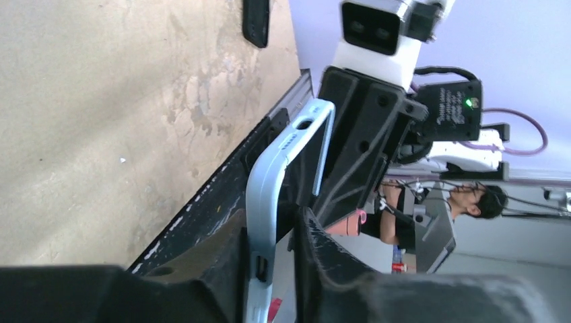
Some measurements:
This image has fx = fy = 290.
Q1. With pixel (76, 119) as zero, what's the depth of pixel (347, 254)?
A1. -15.5 centimetres

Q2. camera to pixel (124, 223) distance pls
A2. 28.7 centimetres

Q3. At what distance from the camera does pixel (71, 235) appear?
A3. 24.0 centimetres

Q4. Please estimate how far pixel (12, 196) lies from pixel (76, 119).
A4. 7.3 centimetres

